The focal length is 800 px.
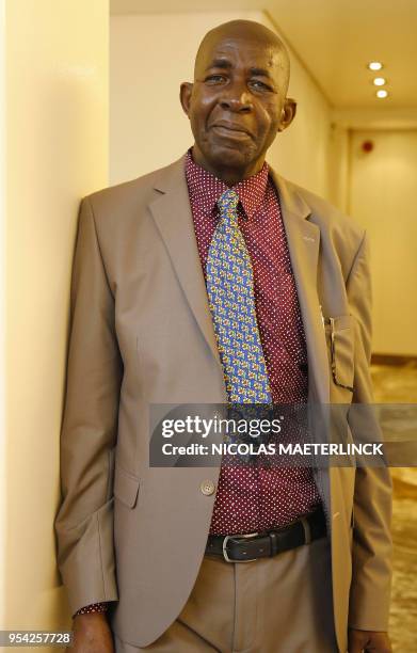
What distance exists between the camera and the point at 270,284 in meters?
1.51

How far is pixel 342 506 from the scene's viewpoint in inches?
59.6

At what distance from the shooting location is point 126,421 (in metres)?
1.44

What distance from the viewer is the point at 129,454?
1.43m

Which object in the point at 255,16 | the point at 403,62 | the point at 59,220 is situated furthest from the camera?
the point at 403,62

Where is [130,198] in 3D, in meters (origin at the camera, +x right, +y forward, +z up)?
(-0.15, 1.49, 0.24)

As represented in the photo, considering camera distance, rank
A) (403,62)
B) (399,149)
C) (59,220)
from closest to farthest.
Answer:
(59,220) → (403,62) → (399,149)

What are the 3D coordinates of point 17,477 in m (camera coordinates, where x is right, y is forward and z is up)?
(-0.29, 1.21, -0.23)

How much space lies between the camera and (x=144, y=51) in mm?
5246

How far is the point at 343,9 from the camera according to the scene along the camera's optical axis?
5039mm

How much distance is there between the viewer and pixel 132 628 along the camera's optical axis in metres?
1.40

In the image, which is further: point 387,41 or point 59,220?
point 387,41

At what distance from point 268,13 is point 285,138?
3.34 ft

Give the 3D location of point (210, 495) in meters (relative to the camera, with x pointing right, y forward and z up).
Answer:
(0.00, 1.39, -0.29)

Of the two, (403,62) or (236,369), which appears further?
(403,62)

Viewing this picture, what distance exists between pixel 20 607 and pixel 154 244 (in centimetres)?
65

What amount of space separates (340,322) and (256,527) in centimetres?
42

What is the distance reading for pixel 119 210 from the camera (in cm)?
146

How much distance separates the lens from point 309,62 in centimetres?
672

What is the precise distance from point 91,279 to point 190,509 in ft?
1.45

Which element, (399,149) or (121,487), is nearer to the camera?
(121,487)

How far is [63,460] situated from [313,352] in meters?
0.49

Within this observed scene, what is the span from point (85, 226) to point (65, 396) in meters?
0.31
